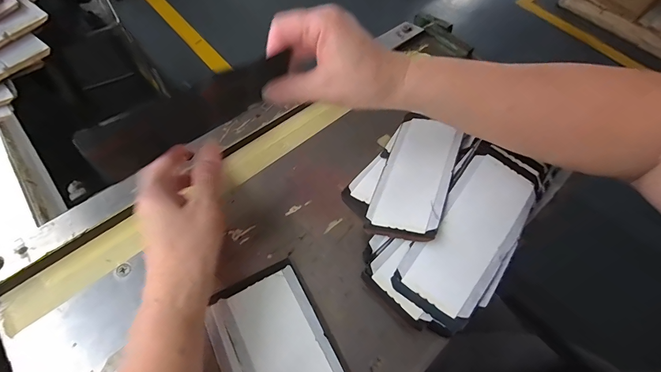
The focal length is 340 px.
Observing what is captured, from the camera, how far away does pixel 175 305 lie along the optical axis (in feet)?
0.713

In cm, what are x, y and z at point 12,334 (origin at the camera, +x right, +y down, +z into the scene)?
(-25.5, 11.9, 27.3)

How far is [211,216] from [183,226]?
0.073 ft

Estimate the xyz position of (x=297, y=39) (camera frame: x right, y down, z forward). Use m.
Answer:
(-0.026, -0.115, 0.267)

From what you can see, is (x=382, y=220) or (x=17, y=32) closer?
(x=382, y=220)

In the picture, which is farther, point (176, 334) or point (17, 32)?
point (17, 32)

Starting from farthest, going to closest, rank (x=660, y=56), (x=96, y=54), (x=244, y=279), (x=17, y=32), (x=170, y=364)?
(x=660, y=56) > (x=96, y=54) > (x=17, y=32) > (x=244, y=279) > (x=170, y=364)

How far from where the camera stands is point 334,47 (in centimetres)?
25.0

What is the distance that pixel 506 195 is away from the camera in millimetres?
315

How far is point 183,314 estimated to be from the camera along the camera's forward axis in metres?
0.217

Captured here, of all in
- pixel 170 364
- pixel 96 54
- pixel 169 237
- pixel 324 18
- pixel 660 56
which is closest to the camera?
pixel 170 364

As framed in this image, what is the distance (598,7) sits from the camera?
196.4 cm

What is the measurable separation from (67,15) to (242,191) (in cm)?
132.1

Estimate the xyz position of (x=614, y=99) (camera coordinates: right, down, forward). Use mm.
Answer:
(211, -64, 252)

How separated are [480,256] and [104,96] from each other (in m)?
1.619

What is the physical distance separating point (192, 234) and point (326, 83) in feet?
0.484

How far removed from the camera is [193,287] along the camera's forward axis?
0.734 feet

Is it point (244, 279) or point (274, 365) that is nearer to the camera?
point (274, 365)

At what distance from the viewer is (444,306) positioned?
287 millimetres

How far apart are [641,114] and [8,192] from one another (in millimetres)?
715

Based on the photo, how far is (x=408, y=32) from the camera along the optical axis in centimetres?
50.5

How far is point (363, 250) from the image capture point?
12.69 inches

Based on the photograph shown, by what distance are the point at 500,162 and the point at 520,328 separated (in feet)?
0.910
